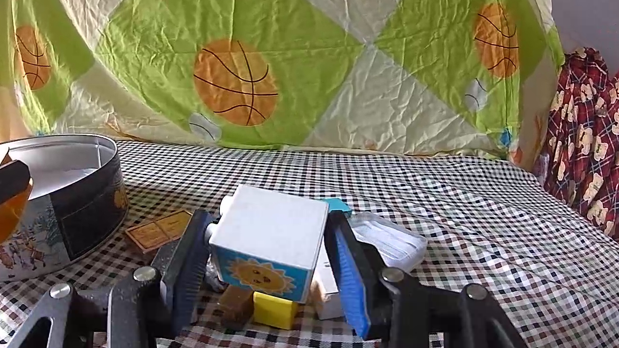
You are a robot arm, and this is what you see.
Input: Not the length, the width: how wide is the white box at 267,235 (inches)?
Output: 1.5
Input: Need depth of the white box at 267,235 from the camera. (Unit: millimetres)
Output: 100
